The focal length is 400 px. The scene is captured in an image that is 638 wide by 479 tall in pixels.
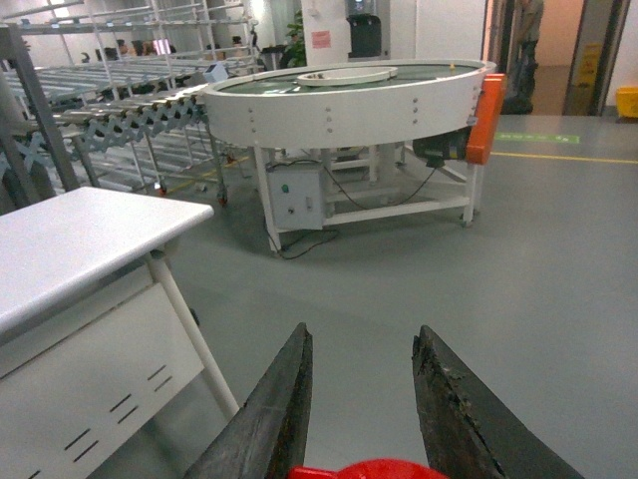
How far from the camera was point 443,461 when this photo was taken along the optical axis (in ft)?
0.259

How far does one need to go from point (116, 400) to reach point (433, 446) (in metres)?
0.929

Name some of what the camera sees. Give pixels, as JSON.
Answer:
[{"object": "small red plastic block", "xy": [371, 469]}]

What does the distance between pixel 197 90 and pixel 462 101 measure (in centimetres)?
180.7

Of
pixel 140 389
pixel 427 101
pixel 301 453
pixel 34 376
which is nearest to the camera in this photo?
pixel 301 453

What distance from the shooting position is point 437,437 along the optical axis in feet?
0.268

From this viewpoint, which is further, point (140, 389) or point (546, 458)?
point (140, 389)

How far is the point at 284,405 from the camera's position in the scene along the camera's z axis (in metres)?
0.071

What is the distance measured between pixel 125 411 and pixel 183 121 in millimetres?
2175

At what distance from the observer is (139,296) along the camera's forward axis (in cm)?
87.8

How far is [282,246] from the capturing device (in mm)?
2333

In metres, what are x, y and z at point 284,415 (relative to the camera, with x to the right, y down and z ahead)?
(-0.007, 0.029, 0.069)

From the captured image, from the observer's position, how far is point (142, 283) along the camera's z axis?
2.954ft

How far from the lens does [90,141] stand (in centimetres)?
211.7

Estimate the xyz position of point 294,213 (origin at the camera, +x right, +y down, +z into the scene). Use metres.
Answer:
(-0.161, -0.196, 2.097)

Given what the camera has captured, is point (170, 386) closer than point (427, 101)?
Yes

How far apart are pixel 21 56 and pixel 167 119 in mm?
1329

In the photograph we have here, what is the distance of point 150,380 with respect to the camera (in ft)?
2.954
